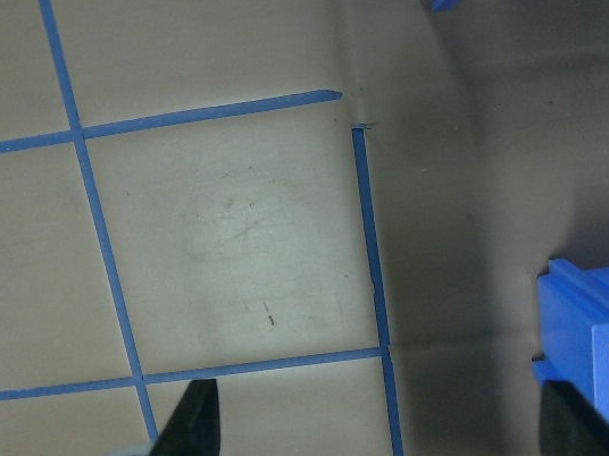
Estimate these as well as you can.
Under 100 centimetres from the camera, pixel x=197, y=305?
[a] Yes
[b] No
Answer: a
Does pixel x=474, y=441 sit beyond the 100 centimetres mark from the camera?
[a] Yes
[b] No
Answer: b
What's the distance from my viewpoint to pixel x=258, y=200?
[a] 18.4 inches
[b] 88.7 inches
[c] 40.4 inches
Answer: a
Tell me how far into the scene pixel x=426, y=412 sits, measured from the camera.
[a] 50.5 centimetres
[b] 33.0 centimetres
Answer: a
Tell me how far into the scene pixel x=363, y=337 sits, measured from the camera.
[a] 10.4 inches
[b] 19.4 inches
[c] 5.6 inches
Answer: b
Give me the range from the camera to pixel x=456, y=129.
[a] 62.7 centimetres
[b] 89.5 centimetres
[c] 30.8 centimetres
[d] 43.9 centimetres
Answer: d
